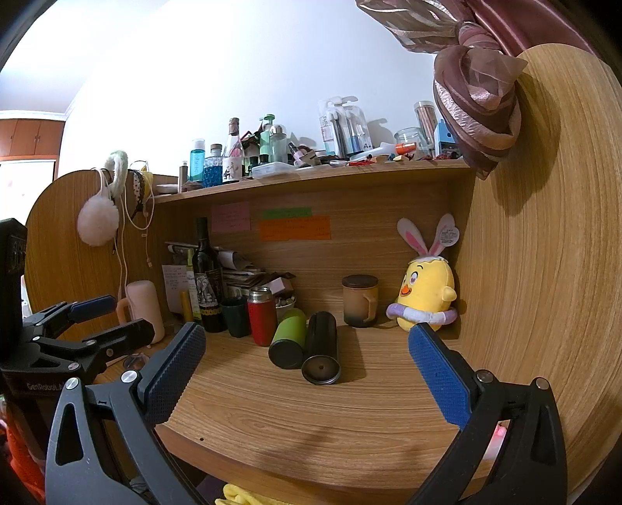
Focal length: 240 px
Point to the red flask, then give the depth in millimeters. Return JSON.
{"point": [262, 316], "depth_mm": 492}
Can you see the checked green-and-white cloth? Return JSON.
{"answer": false}
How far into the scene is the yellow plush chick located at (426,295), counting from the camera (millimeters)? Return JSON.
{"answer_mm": 444}
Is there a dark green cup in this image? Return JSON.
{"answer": true}
